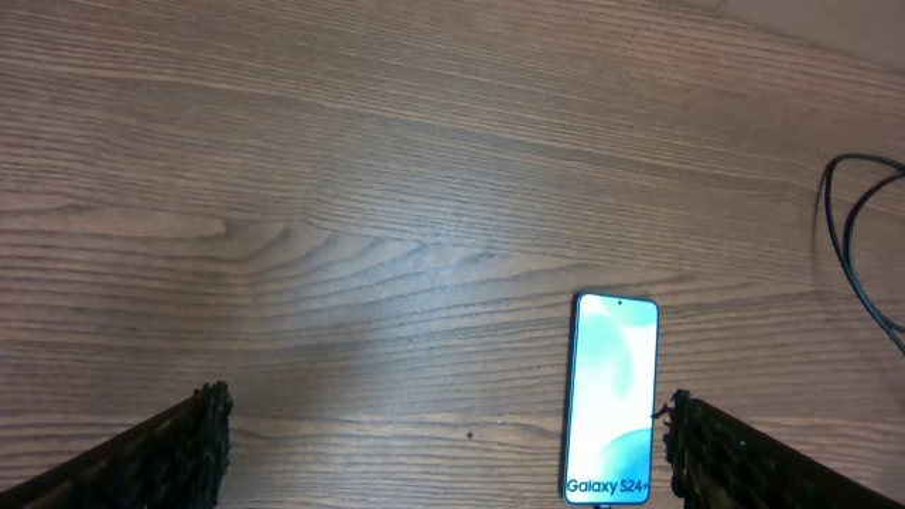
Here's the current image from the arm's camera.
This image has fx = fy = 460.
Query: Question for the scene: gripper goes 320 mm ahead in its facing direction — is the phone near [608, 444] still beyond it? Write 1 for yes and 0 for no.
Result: 0
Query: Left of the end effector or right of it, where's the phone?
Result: Right, I think.
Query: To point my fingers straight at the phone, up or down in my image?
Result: Head down to aim at the phone.
